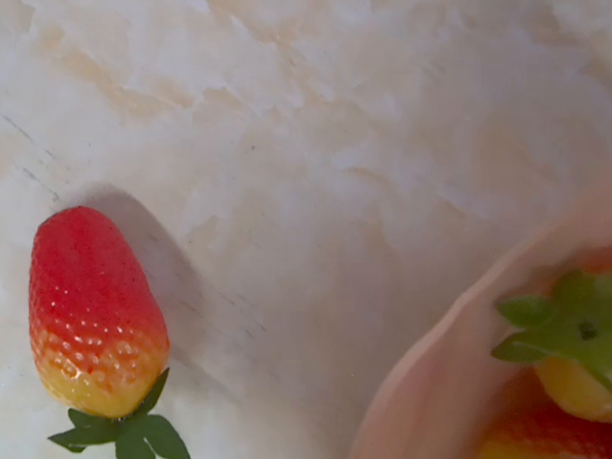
- Depth-wise, the spot at <339, 203> or the spot at <128, 185>: which comes first?
- The spot at <128, 185>
- How long would a straight line from the spot at <214, 392> to the spot at <128, 185> be (inches)? Roughly is fine.
- 3 inches
- Taking depth into account, what's the distance between the spot at <449, 49> and the spot at <278, 245> (inches)? Roughly is fine.
- 4 inches
- When you look at this photo, can you tell me which of the two, the spot at <449, 49> or the spot at <278, 245>, is positioned farther away from the camera that took it?
- The spot at <449, 49>
- From where the camera stands, is the spot at <144, 451> or the spot at <214, 392> closer?
- The spot at <144, 451>
- What's the length of the vector from the spot at <339, 203> to the spot at <60, 68> (inches)? Roughly is fine.
- 4 inches
